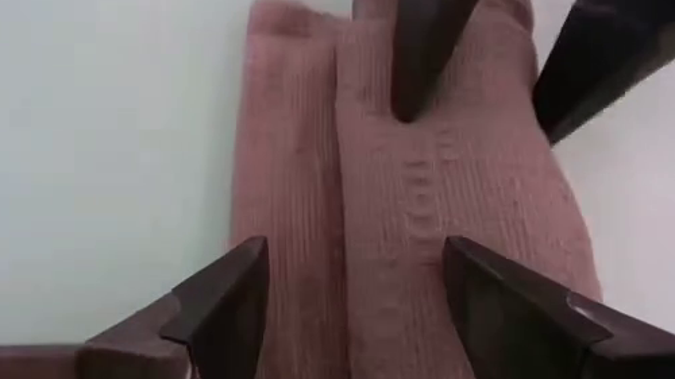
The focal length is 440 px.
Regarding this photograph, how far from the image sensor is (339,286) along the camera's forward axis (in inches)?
4.83

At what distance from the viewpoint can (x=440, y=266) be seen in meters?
0.112

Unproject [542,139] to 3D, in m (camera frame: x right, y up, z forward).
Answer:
(0.060, 0.015, 0.130)

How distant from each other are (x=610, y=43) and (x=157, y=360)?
15.7cm

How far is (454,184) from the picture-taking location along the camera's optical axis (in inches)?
4.71

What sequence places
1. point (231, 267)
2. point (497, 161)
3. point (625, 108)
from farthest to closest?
1. point (625, 108)
2. point (497, 161)
3. point (231, 267)

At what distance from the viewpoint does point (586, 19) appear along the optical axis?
0.149 metres

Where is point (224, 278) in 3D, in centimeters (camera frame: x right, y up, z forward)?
(-2.1, -1.7, 8.0)

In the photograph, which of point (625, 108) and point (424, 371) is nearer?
point (424, 371)

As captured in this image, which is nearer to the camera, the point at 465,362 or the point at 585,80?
the point at 465,362

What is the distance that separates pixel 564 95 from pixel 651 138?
0.103 meters

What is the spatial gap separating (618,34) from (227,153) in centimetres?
13.1

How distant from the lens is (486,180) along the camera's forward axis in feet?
0.391

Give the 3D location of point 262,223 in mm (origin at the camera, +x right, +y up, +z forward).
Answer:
(-22, -10, 124)

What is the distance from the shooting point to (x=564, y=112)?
5.77 inches

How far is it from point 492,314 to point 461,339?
0.025 meters

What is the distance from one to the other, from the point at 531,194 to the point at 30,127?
0.144 metres

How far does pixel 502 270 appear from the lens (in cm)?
8.6

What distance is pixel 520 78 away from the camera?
0.139m

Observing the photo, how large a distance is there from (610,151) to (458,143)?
12.2 cm

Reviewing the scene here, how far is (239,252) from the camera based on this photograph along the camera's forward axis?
94mm

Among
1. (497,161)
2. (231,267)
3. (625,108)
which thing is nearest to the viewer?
(231,267)
